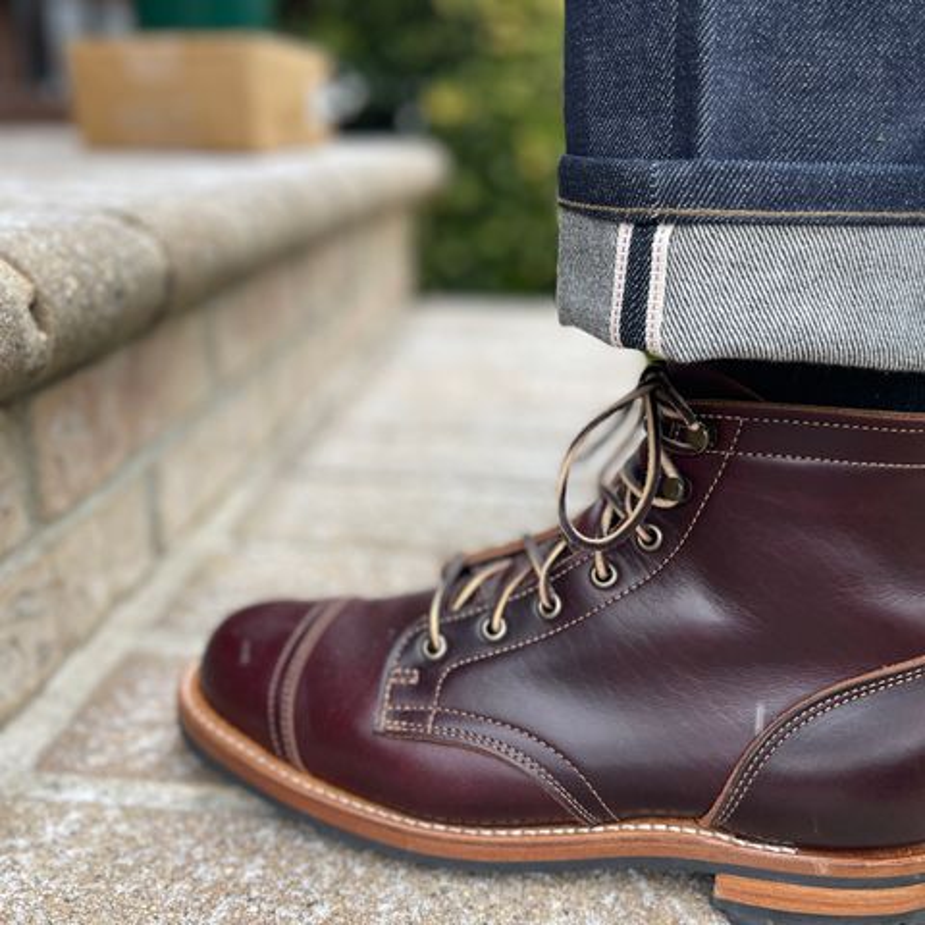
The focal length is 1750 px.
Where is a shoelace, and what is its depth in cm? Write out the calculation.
Position in the image: (569, 532)
Edge pixels: (426, 656), (688, 409)
Size in pixels = sqrt((688 - 426)**2 + (656 - 409)**2) = 360 px
True size ~ 11.3 cm
Depth = focal length * true size / size in pixels = 1750 * 11.3 / 360 = 54.9 cm
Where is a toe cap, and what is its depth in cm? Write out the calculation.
Position in the image: (249, 663)
Edge pixels: (230, 721), (268, 602)
Size in pixels = sqrt((268 - 230)**2 + (721 - 602)**2) = 125 px
True size ~ 4.3 cm
Depth = focal length * true size / size in pixels = 1750 * 4.3 / 125 = 60.2 cm
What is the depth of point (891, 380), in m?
0.52
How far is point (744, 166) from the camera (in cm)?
48.5
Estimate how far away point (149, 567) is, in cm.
80.6
